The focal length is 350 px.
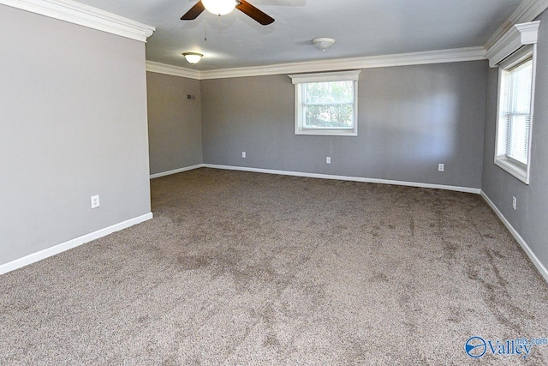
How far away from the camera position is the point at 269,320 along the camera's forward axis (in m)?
2.10

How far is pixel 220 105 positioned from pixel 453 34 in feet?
15.6

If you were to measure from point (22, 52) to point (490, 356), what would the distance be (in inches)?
148

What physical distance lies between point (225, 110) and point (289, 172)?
2.00m

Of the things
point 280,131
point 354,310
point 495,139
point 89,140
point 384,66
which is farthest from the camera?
point 280,131

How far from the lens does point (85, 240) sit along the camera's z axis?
11.2 ft

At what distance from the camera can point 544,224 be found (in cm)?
268

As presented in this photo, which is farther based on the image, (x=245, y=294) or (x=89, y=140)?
(x=89, y=140)

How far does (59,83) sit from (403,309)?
327 cm

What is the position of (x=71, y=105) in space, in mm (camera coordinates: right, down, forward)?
(-1829, -696, 3189)

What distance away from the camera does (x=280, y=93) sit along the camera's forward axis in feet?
22.8

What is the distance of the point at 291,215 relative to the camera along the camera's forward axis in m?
4.31

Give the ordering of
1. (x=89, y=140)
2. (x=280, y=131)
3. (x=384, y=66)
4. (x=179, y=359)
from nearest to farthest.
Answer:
(x=179, y=359), (x=89, y=140), (x=384, y=66), (x=280, y=131)

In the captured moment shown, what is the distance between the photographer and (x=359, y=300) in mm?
2322

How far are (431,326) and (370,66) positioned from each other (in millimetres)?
4912

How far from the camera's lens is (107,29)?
3467 mm

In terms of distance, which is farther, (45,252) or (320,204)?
(320,204)

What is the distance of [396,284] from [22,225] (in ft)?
9.74

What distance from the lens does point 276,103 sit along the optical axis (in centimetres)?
704

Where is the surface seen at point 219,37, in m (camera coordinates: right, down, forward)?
(-0.69, -1.85, 4.49)

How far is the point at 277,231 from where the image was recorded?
3.71 m

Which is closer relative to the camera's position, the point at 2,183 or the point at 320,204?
the point at 2,183

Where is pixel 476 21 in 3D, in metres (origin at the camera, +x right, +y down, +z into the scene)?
(2.17, -1.73, 3.79)
